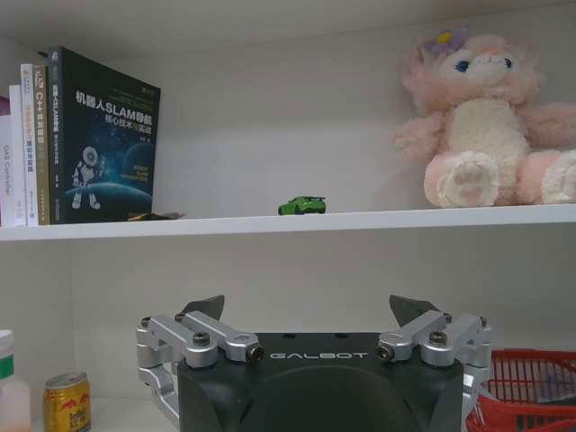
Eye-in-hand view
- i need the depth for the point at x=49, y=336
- That's 0.657 meters.
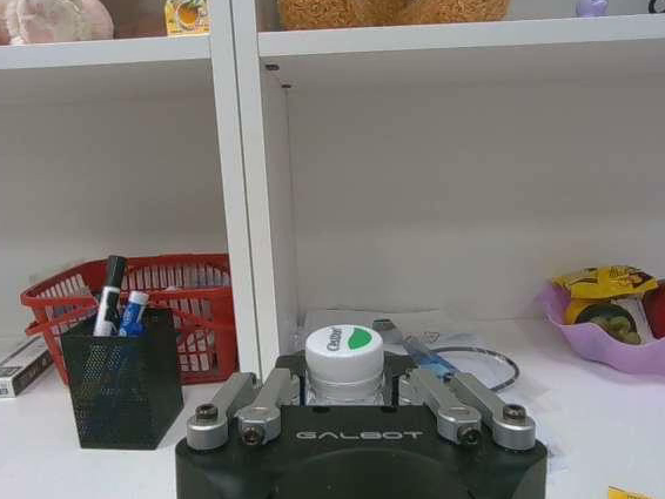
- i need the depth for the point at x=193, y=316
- That's 0.474 meters.
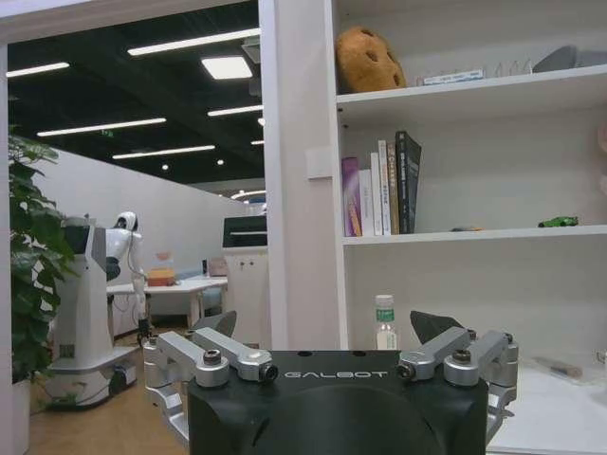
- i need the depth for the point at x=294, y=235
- That's 1.177 meters.
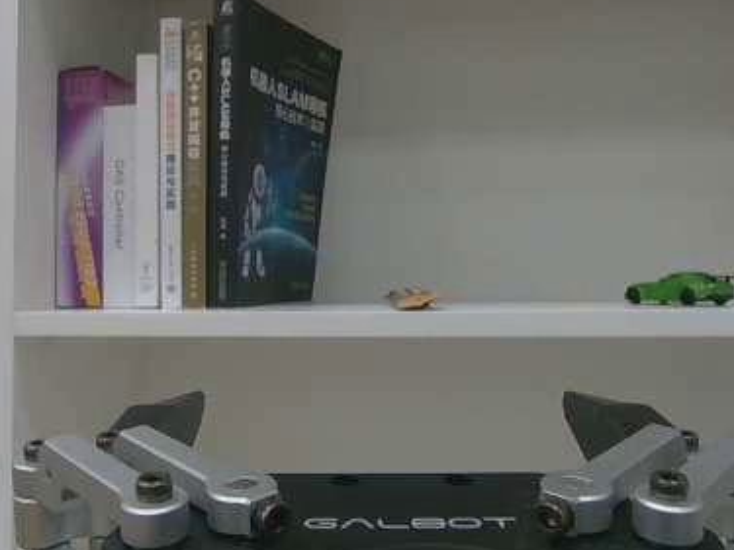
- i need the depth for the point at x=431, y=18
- That's 0.769 meters.
